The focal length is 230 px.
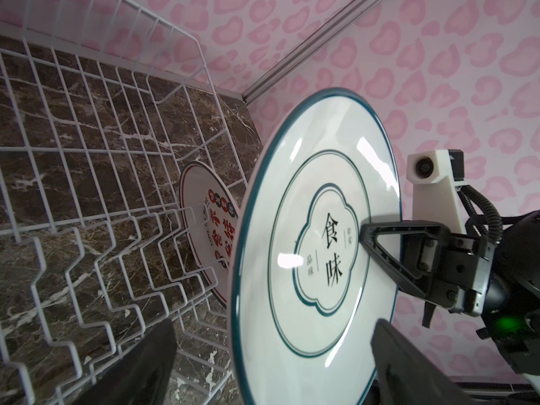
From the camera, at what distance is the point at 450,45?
1.752 feet

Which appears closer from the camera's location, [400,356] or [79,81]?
[400,356]

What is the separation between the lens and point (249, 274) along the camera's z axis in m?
0.09

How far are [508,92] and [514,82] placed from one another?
0.80 inches

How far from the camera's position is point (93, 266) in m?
0.27

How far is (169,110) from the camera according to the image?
45.2 centimetres

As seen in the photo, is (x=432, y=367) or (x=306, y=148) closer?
(x=432, y=367)

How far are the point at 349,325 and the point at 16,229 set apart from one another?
31.0cm

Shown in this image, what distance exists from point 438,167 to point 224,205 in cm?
23.5

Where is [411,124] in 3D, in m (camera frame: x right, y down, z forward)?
(0.379, -0.194, 0.602)

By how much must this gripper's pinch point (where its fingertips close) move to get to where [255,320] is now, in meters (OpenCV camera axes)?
(-0.006, -0.004, 0.002)

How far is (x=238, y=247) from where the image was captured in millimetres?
84

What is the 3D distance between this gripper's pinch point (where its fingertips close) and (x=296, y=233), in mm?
50

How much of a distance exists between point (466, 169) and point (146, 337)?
745mm

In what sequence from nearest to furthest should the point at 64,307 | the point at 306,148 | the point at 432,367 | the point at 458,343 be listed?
the point at 432,367
the point at 306,148
the point at 64,307
the point at 458,343

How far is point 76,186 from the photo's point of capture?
0.934 ft

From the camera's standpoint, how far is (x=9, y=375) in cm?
19.9

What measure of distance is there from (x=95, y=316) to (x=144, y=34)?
42.1 centimetres

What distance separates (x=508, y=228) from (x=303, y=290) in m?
0.25

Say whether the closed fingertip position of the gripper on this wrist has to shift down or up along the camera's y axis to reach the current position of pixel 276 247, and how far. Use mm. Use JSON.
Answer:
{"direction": "up", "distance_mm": 30}

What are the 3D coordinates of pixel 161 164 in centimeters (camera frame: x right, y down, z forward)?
(-18.8, -6.2, 39.6)

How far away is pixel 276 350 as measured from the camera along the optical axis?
0.11 m

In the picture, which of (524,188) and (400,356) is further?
(524,188)

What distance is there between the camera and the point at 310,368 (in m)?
0.14

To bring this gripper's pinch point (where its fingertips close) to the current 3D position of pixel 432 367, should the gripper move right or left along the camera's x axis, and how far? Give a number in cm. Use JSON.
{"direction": "right", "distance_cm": 4.8}

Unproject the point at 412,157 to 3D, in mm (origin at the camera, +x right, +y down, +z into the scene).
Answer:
(155, -46, 246)

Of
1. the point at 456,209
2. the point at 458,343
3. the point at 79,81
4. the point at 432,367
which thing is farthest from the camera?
the point at 458,343
